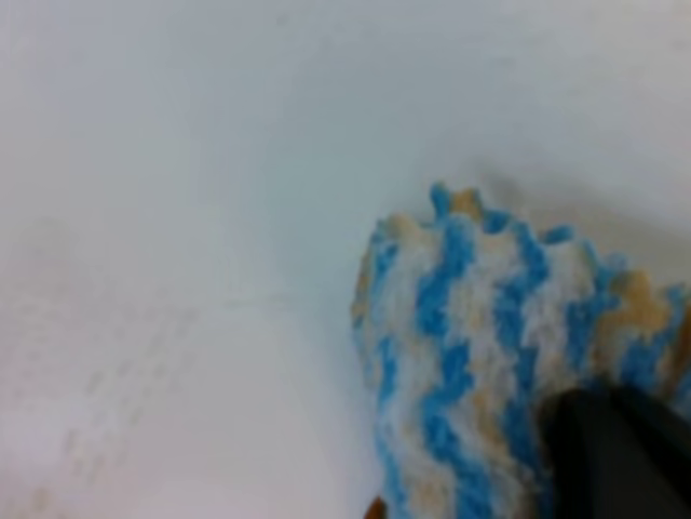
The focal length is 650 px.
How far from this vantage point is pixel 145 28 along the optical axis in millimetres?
135

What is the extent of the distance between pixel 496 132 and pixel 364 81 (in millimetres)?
26

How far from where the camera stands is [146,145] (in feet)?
0.44

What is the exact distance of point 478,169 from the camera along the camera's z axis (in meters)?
0.12

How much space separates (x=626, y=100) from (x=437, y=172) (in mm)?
34

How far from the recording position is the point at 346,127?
125 millimetres

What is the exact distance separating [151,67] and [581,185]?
0.09 meters

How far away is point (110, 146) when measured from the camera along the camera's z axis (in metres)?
0.14

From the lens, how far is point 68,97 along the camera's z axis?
0.456ft

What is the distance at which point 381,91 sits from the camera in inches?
4.86

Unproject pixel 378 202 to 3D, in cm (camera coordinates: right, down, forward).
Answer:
(0.8, -1.4, 12.4)

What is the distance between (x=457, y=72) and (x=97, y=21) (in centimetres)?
7.5

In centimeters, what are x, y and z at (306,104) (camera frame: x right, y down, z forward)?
(-0.5, -3.3, 12.6)

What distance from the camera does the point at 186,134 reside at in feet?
0.43

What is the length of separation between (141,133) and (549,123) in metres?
0.08

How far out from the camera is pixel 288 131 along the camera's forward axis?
4.98 inches

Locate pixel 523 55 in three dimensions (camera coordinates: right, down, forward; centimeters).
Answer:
(3.4, -4.0, 11.9)
